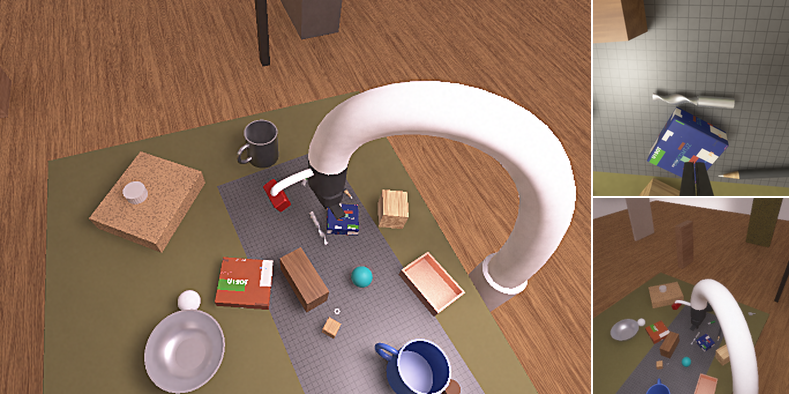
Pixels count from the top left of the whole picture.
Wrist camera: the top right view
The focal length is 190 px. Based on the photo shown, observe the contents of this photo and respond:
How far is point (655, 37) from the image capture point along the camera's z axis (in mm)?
180

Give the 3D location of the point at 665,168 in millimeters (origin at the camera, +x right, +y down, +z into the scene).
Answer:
(-30, 82, 218)

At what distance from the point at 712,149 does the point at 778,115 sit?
8.1cm

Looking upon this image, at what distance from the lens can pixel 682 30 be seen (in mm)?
177

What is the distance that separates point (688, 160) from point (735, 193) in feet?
0.346

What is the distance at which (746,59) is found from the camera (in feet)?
0.613

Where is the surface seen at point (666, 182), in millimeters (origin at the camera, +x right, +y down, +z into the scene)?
(-34, 117, 263)

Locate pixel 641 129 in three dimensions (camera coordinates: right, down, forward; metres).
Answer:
(-0.059, 0.038, 0.226)

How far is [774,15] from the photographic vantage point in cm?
17.0

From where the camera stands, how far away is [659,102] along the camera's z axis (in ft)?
0.688

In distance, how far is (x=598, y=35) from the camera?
126mm

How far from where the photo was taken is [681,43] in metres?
0.182

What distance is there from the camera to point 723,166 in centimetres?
24.6

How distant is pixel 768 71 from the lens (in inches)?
7.54
